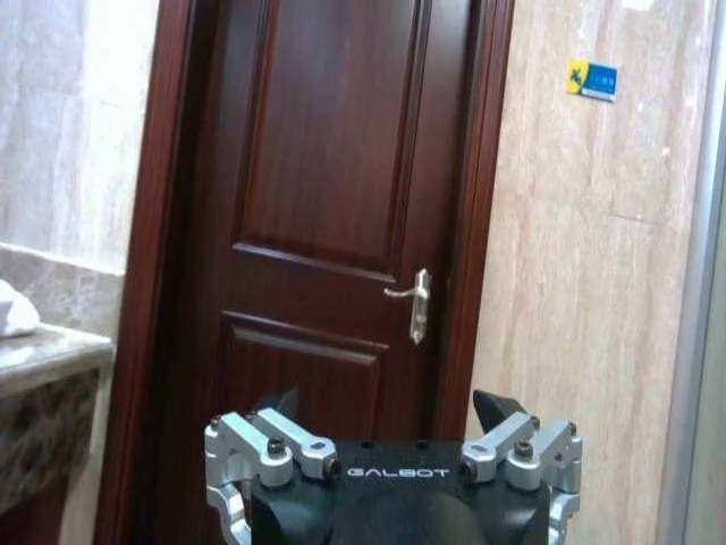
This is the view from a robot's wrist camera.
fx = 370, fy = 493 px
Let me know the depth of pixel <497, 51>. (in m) 0.900 m.
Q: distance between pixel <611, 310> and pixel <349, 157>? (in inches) 28.5 in.
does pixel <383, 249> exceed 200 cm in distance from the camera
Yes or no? No.
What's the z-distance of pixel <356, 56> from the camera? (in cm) 100.2 cm.
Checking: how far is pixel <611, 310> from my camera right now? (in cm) 91.1 cm.
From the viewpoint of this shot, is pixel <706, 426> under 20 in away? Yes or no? No.
